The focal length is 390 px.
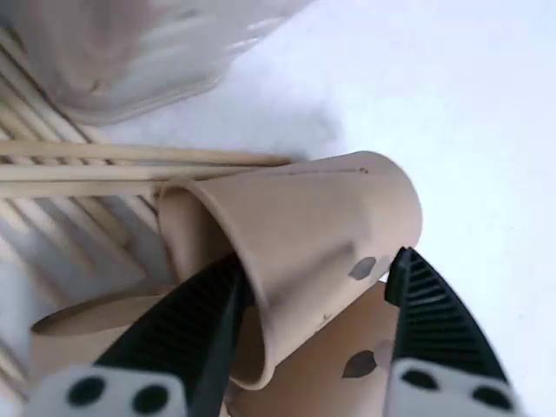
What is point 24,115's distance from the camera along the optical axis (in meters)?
0.14

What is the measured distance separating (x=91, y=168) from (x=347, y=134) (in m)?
0.12

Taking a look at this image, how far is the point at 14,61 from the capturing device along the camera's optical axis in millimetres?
136

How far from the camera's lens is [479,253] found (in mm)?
260

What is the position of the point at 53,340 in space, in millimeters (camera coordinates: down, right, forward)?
(46, -73, 132)

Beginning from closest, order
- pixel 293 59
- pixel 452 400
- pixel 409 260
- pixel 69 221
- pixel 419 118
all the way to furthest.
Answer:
pixel 452 400, pixel 409 260, pixel 69 221, pixel 293 59, pixel 419 118

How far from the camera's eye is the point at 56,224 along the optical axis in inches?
5.87

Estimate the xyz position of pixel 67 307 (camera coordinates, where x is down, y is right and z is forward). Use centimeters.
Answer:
(4.0, -7.9, 15.2)

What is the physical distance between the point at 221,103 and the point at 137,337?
0.11 metres

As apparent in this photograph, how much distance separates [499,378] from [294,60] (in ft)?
0.51

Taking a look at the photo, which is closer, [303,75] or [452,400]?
[452,400]

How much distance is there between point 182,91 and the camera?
0.528 feet

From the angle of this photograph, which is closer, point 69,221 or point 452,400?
point 452,400

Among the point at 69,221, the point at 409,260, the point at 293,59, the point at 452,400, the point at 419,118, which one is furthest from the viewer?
the point at 419,118

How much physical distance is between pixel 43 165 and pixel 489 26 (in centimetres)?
26.0

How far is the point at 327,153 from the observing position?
20.2cm

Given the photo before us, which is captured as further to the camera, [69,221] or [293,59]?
[293,59]

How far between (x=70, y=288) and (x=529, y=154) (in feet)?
0.95

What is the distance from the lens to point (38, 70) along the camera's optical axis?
137 mm

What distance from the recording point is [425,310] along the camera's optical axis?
97 millimetres

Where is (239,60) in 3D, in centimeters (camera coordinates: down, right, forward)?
(-6.4, -1.5, 17.8)

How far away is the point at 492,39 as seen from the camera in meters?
0.25

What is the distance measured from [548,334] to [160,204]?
31.1 centimetres
